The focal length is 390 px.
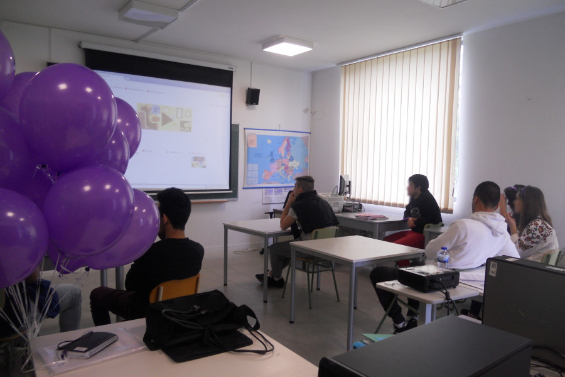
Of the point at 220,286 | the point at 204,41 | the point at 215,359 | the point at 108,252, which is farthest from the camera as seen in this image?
the point at 204,41

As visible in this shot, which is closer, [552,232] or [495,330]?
[495,330]

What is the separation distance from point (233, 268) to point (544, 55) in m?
4.26

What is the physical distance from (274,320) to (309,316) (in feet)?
1.16

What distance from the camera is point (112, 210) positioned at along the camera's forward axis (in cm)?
133

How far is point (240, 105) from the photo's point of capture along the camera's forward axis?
6.09 metres

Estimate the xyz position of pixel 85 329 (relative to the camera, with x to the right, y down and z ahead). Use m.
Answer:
(-0.81, 0.58, 1.60)

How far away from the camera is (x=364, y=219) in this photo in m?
4.72

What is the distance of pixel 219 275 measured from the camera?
478 centimetres

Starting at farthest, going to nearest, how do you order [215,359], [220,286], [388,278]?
[220,286] > [388,278] > [215,359]

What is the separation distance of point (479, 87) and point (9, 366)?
4.92 metres

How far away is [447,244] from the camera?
2.67 m

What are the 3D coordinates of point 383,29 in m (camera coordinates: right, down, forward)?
(1.17, -1.83, 4.48)

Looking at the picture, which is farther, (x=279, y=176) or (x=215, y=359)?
(x=279, y=176)

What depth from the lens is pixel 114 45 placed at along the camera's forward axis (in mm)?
5023

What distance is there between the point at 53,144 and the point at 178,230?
1167mm

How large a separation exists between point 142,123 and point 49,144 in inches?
160

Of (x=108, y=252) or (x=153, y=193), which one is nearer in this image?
(x=108, y=252)

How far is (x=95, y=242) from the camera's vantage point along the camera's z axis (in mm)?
1340

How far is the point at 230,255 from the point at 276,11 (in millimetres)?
3480

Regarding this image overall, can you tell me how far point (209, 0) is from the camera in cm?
378

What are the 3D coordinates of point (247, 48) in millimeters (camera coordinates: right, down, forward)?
(-486, -1948, 5441)

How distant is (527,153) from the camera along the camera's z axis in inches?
161
